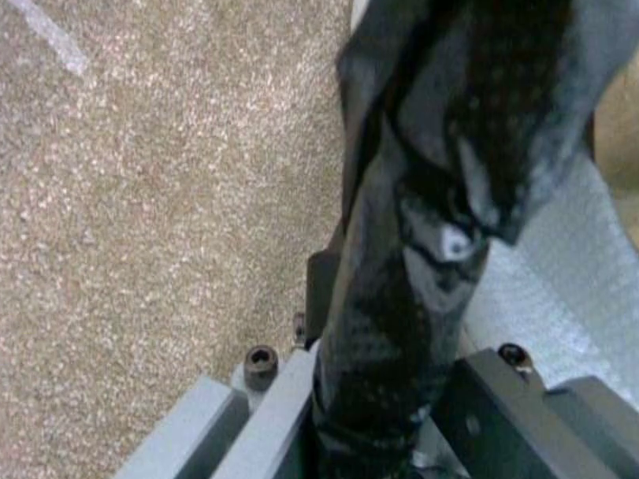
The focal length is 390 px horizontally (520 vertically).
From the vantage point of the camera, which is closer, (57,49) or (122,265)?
(57,49)

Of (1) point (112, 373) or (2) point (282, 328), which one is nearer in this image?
(1) point (112, 373)

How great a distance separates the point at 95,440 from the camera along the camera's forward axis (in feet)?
0.769

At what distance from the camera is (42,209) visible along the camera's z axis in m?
0.205

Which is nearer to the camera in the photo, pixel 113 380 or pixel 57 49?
pixel 57 49

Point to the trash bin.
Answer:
(449,157)

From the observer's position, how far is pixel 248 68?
246 mm

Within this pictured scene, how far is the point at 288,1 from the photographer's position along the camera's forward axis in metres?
0.252

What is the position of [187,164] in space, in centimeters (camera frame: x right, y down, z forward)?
(-8.2, -3.5, 23.7)

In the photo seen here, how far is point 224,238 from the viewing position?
255mm

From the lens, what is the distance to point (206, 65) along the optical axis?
234 mm

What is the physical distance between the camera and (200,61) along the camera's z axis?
0.232m

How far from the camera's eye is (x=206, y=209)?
0.247 m

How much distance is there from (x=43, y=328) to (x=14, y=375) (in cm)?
2.4

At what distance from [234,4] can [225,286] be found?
0.445 feet

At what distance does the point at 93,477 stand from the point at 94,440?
0.020 meters

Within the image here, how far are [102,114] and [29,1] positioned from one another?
50 mm

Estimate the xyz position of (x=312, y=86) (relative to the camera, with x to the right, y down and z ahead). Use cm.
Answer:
(-0.6, -8.0, 26.8)
